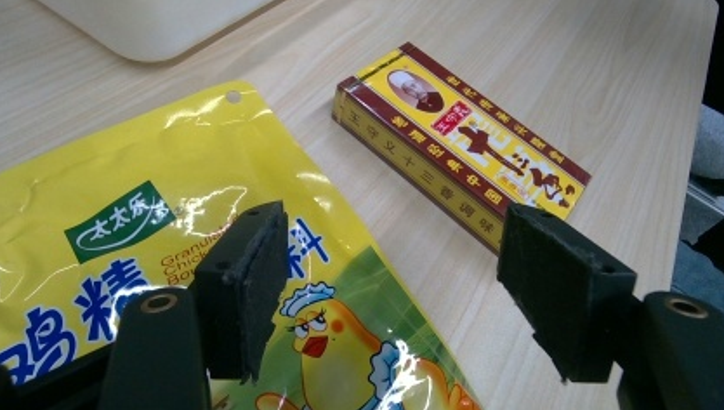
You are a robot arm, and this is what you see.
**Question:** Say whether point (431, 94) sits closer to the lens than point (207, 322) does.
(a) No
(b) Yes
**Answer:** (a) No

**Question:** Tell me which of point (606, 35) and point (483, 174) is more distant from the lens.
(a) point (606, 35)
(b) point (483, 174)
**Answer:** (a) point (606, 35)

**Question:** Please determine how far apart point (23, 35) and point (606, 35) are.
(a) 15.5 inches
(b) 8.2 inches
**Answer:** (a) 15.5 inches

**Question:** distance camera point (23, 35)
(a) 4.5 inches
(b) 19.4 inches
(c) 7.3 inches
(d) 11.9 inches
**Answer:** (c) 7.3 inches

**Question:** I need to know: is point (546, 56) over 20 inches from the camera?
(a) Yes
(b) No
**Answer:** (b) No

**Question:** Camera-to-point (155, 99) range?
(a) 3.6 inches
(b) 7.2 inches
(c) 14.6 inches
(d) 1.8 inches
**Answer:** (b) 7.2 inches

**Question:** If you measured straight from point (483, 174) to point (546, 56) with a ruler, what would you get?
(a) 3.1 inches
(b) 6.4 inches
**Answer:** (b) 6.4 inches

